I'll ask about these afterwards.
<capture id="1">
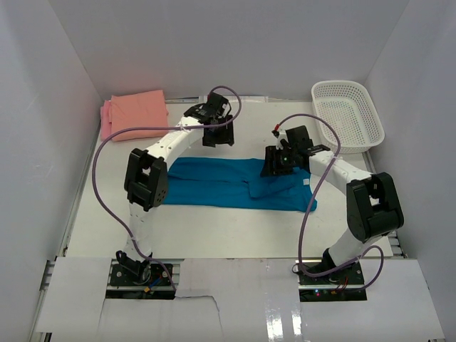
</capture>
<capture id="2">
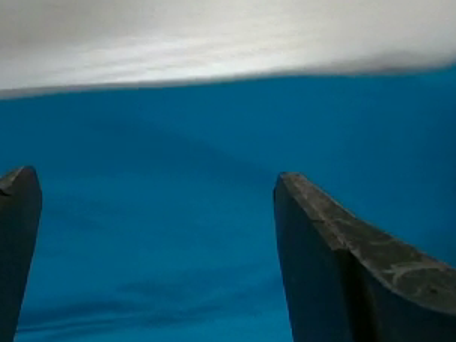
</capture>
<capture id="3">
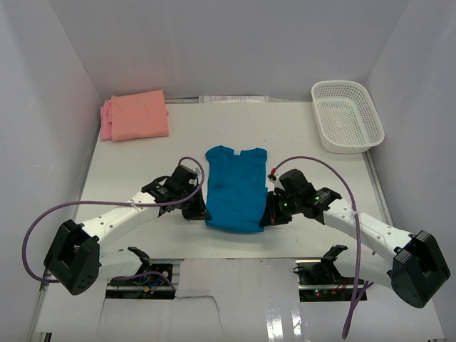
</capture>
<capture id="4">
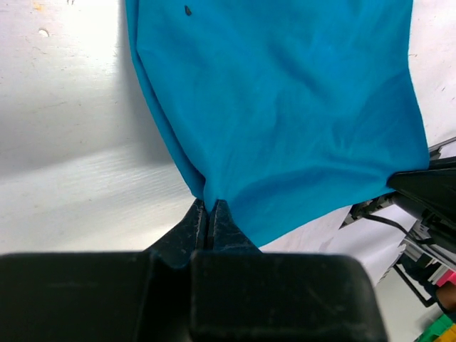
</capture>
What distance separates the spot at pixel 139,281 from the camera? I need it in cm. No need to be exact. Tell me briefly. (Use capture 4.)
Depth: 4 centimeters.
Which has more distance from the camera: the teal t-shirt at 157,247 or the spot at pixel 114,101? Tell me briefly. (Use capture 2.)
The teal t-shirt at 157,247, by depth.
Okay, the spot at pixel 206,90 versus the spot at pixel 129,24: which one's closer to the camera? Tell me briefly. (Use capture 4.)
The spot at pixel 129,24 is closer.
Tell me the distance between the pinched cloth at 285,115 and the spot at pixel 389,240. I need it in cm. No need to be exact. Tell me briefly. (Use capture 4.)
About 63 centimeters, straight-line.
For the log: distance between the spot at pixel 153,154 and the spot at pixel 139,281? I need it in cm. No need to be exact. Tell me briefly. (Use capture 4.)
About 16 centimeters.
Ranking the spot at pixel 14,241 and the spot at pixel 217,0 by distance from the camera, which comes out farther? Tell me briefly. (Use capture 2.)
Probably the spot at pixel 217,0.
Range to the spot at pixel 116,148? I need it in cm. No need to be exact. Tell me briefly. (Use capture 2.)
Maybe 23 centimeters.
